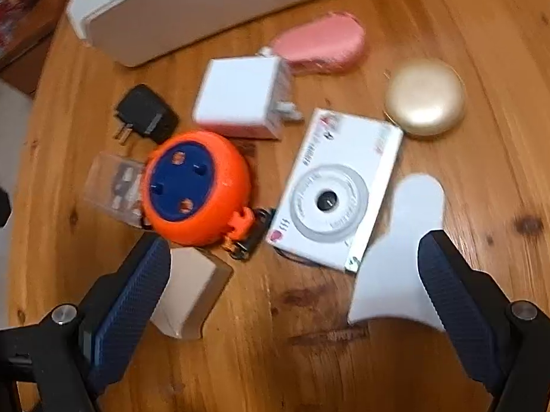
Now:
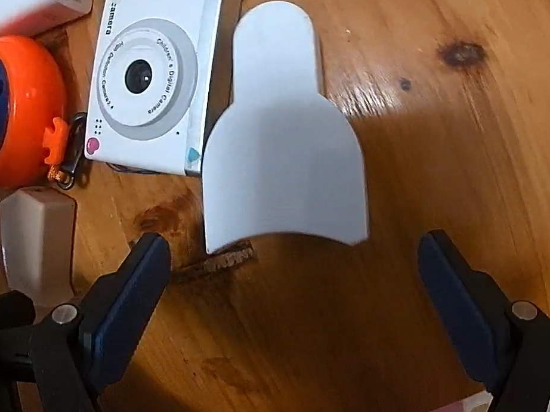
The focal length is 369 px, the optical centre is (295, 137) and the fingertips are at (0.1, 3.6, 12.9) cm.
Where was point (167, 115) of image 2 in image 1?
[343, 231]
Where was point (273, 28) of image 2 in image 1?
[421, 194]
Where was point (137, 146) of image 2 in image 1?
[312, 245]
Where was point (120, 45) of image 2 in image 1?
[317, 176]
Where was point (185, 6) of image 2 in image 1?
[367, 163]
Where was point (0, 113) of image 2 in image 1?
[199, 189]
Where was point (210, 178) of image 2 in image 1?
[361, 275]
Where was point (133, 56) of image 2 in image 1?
[326, 187]
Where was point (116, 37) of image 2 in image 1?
[313, 169]
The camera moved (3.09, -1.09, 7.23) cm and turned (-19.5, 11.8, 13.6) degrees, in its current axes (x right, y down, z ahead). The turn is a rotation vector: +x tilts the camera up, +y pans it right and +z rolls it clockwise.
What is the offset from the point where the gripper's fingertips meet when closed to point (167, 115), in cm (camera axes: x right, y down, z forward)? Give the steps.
In image 1: (343, 231)
Lens distortion: too large to triangulate
Depth ≈ 11.6 cm
Right of the camera ≈ -4.2 cm
Down from the camera ≈ -0.7 cm
Offset = (right, down, depth) − fingertips = (-4.2, -0.7, 11.6) − (0.1, 3.6, 12.9) = (-4.3, -4.3, -1.3) cm
Between the fingers? no
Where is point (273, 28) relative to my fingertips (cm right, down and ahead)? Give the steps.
In image 1: (421, 194)
Lens distortion: too large to triangulate
Depth ≈ 11.4 cm
Right of the camera = (x − centre x) × depth ÷ focal length = (273 − 295) × 11.4 ÷ 369 = -0.7 cm
Down from the camera = (y − centre y) × depth ÷ focal length = (28 − 137) × 11.4 ÷ 369 = -3.4 cm
Offset = (right, down, depth) − fingertips = (-0.7, -3.4, 11.4) − (0.1, 3.6, 12.9) = (-0.8, -7.0, -1.5) cm
Between the fingers? no
